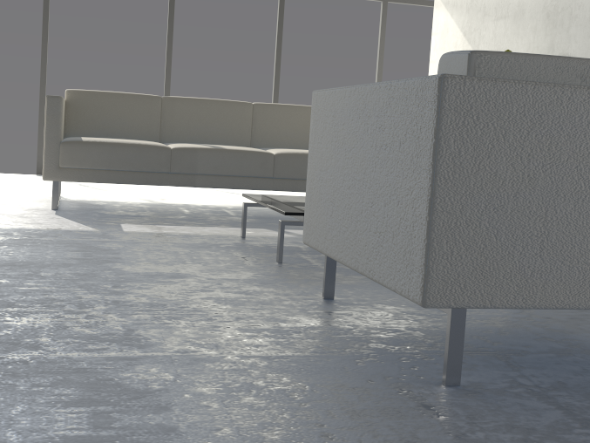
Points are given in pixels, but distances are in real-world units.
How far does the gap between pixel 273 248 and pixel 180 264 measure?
0.61m

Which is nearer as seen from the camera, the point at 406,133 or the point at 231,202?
the point at 406,133

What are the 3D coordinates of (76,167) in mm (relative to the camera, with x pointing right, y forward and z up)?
(-1134, 3948, 277)

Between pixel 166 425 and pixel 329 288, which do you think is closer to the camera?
pixel 166 425

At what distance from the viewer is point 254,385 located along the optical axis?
144 cm

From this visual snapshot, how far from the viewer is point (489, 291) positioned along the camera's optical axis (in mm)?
1501

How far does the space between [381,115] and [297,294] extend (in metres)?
0.76

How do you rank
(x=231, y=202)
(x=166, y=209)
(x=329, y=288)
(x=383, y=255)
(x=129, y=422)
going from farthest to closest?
(x=231, y=202), (x=166, y=209), (x=329, y=288), (x=383, y=255), (x=129, y=422)

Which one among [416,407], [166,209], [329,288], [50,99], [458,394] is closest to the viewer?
[416,407]

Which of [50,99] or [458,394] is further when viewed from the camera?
[50,99]

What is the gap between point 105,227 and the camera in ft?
11.3

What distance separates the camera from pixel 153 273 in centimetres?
244

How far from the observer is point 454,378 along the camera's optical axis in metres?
1.52

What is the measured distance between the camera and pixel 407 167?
155cm

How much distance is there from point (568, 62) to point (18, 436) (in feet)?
4.01

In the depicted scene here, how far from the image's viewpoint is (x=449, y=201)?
1.45 m

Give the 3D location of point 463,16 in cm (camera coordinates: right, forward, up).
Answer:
(120, 555, 147)

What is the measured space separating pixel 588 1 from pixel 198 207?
245 centimetres

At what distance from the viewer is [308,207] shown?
2.17 meters

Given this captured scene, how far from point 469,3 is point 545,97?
4.26 m

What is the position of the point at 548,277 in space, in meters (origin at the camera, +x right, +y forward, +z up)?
(0.49, 1.53, -0.11)

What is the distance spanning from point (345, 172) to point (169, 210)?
8.40 feet

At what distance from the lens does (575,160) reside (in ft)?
4.98
